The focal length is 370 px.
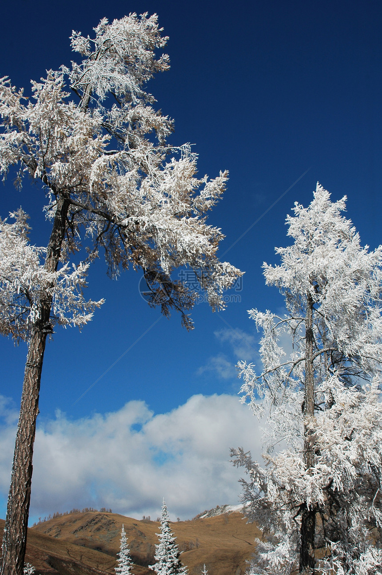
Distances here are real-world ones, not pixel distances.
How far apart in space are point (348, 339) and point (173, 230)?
5.82m

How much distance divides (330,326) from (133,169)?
21.1 feet

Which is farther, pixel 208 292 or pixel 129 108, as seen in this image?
pixel 129 108

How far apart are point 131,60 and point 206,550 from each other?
87.5m

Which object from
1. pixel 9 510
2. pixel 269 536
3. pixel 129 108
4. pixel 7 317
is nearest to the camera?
pixel 9 510

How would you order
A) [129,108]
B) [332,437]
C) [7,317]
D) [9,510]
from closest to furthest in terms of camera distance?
1. [9,510]
2. [7,317]
3. [332,437]
4. [129,108]

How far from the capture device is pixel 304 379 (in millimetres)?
11797

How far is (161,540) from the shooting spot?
2725 cm

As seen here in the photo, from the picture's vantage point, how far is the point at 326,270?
9.77m

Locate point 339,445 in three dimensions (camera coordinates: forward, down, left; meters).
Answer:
(7.64, 3.31, -3.10)

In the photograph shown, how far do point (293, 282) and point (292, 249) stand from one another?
40.5 inches

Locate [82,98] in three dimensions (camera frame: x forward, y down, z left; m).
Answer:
(8.62, -4.45, 2.56)

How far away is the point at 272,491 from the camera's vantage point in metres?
7.84

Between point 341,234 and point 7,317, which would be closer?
point 7,317

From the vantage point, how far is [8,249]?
19.2 feet

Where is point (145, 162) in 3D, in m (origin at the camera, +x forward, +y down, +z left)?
(8.37, -2.85, 1.04)

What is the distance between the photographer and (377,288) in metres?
10.1

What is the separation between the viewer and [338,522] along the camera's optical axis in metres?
8.67

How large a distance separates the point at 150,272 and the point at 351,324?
18.2 feet

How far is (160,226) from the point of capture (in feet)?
22.9

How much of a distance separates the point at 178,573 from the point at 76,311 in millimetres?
28795

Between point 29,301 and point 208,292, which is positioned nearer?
point 29,301

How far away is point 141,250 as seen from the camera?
7750 millimetres
